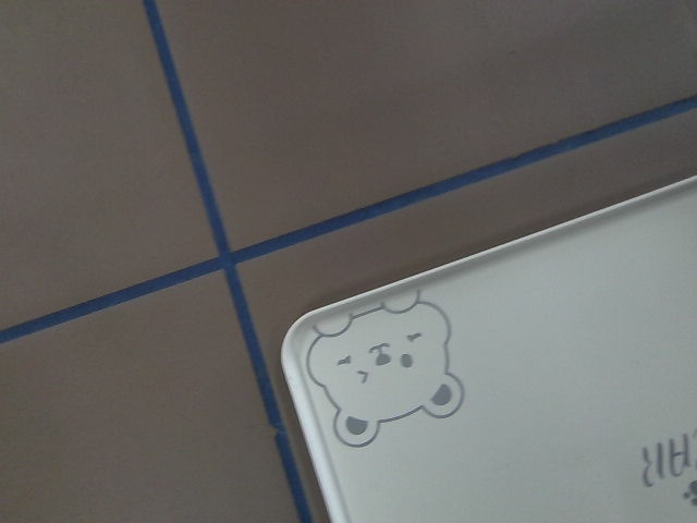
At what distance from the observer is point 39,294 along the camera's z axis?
1.300 feet

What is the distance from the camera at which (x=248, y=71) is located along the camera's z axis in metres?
0.399

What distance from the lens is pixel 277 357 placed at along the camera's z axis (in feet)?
1.283

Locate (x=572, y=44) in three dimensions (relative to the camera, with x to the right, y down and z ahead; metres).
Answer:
(0.175, -0.172, 0.395)

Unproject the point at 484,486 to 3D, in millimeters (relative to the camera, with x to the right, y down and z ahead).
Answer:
(102, 168, 383)

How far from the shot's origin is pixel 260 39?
15.74 inches

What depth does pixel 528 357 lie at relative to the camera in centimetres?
38.6

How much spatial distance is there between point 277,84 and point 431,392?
268mm

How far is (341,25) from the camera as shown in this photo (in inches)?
15.71

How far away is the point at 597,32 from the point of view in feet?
1.296

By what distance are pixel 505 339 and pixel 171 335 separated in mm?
258

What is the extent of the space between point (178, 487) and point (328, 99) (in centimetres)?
32.2

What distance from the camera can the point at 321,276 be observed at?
393mm

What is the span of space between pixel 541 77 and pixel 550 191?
8.9cm

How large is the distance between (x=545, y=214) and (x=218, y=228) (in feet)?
0.832

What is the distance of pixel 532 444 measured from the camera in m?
0.384

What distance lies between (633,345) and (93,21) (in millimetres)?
493

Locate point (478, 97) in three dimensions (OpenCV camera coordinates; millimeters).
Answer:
(101, -130, 395)
